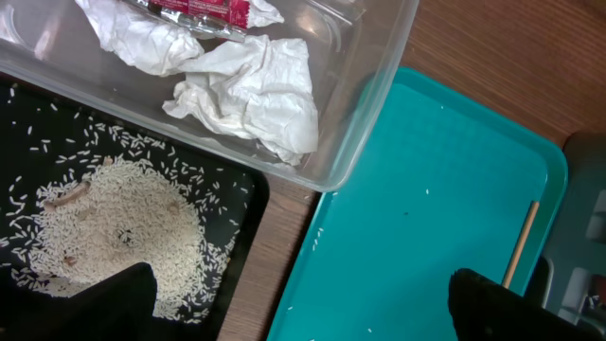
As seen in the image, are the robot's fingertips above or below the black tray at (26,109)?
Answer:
below
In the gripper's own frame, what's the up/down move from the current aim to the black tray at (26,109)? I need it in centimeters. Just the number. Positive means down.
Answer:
-0.5
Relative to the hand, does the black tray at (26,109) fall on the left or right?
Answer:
left
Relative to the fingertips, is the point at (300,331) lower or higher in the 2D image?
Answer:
lower
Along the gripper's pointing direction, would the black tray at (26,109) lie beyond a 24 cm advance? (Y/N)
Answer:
N
